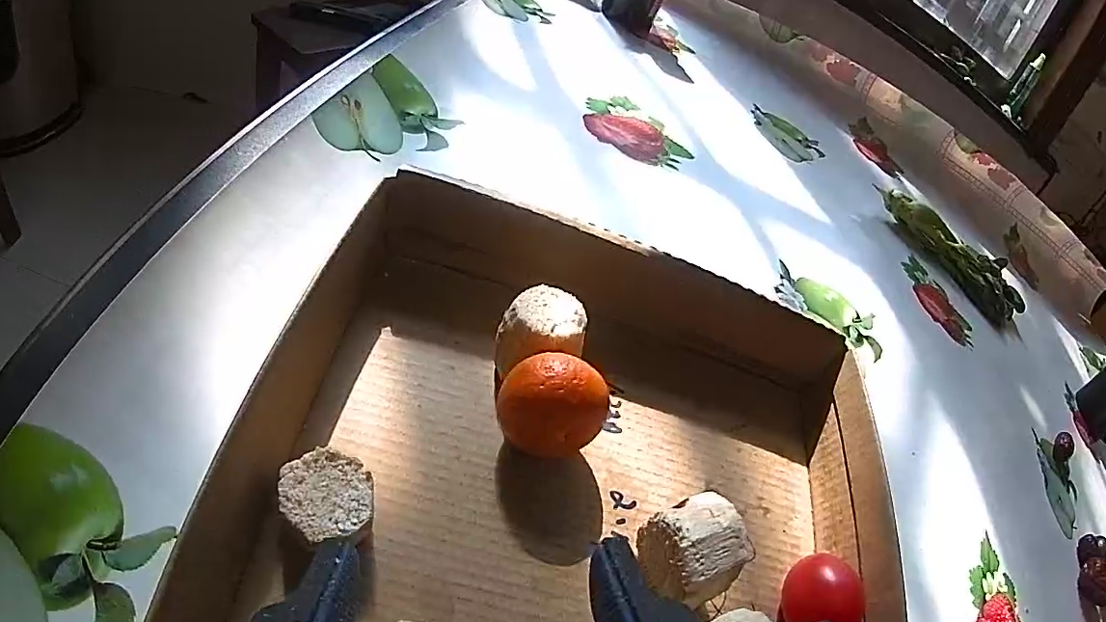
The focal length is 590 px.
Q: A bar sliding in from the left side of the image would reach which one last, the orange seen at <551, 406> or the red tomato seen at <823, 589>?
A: The red tomato.
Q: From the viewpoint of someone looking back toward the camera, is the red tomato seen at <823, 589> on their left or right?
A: Left.
